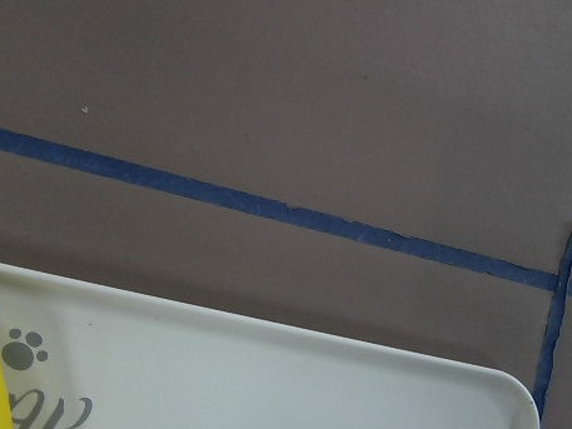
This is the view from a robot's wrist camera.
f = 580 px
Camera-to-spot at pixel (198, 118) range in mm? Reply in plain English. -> 296 mm.
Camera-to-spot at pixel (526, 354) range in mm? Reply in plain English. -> 325 mm.
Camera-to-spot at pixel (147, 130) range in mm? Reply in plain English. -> 290 mm.
